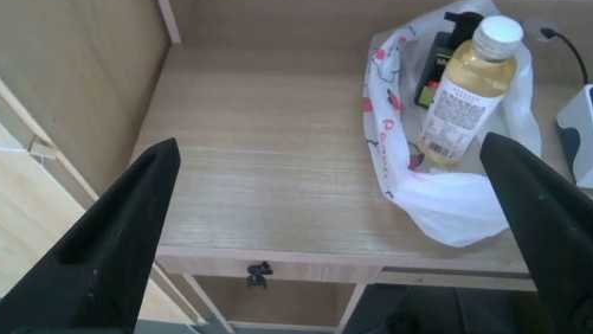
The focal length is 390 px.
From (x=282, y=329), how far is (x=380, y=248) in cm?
70.4

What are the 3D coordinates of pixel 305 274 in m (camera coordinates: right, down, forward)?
(0.010, 0.139, 0.511)

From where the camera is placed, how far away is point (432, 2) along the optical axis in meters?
0.66

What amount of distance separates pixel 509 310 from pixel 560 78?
0.73 metres

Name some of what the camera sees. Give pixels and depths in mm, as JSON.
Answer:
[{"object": "bag", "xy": [448, 201], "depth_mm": 372}]

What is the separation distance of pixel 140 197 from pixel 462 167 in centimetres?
43.8

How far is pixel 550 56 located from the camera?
0.59 metres

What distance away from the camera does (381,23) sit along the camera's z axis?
62.4 cm

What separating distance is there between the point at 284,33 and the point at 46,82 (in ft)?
1.15

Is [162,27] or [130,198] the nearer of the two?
[130,198]

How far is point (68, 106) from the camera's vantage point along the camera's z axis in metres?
0.38

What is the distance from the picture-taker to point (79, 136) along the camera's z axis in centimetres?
40.7

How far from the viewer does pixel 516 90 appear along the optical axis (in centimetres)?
48.4

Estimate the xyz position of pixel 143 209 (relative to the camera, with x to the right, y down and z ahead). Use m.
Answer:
(-0.040, 0.011, 0.101)

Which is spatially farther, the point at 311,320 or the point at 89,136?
the point at 311,320

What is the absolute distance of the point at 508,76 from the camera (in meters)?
0.37

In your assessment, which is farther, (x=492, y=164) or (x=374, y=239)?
(x=374, y=239)

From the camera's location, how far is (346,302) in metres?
0.74
